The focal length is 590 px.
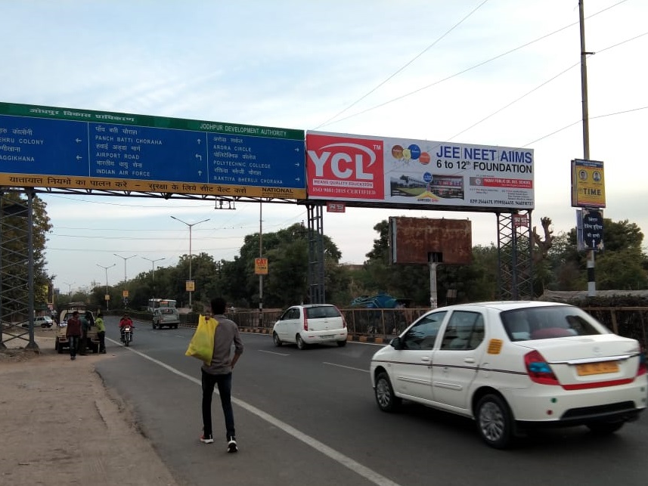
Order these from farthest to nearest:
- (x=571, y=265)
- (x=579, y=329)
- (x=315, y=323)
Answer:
(x=571, y=265)
(x=315, y=323)
(x=579, y=329)

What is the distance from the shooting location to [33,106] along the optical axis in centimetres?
2229

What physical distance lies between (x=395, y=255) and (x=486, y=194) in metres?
6.01

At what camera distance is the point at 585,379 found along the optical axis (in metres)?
5.87

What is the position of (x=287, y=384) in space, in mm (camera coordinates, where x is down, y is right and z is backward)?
(2882, -739, -11982)

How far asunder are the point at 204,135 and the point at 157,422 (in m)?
17.8

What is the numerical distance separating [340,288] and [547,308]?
56.6 metres

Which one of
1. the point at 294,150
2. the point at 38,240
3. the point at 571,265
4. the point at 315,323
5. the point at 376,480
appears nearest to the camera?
the point at 376,480

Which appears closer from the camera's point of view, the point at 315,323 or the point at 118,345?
the point at 315,323

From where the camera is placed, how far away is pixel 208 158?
24.7 meters

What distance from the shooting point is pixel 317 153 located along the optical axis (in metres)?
26.4

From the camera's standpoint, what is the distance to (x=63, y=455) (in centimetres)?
666

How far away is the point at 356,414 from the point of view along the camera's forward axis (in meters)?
8.52

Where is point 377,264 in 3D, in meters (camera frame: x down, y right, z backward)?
(1.89, 4.80, -52.41)

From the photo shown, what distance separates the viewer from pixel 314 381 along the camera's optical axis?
12.3 m

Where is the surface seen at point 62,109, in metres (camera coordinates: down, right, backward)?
(-5.14, -10.11, -22.77)

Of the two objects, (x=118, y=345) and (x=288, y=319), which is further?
(x=118, y=345)

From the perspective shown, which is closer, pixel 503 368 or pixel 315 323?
pixel 503 368

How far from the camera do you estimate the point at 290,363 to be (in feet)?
52.7

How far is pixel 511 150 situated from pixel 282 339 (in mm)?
15636

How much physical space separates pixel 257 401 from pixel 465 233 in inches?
831

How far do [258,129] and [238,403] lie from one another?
692 inches

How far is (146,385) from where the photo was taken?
12948mm
